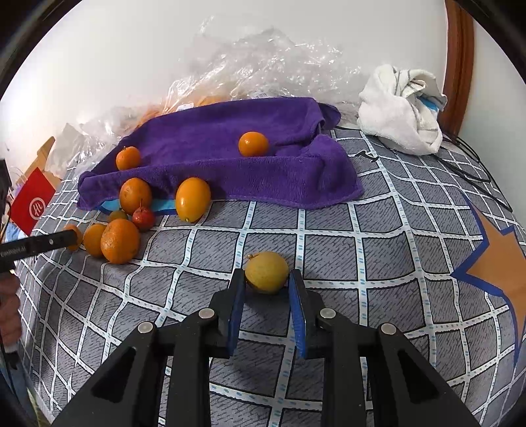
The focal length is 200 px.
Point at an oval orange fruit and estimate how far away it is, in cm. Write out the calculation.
Location: (192, 196)
Endpoints: (181, 220), (202, 179)
Span in the image = sqrt((202 - 181)^2 + (220 - 179)^2) = 46 px
Physical span: about 4.0 cm
Distance from the camera = focal length * physical span / span in the image = 200 * 4.0 / 46 = 17.4 cm
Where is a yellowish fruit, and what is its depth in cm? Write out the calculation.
Location: (267, 269)
Endpoints: (245, 272), (288, 272)
Span in the image = 288 - 245 = 43 px
Physical span: about 2.5 cm
Distance from the camera = focal length * physical span / span in the image = 200 * 2.5 / 43 = 11.6 cm
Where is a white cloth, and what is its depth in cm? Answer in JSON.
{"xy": [391, 111], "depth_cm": 18.8}
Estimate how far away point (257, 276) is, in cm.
10.9
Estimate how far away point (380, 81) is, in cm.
20.6
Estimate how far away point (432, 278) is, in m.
0.10
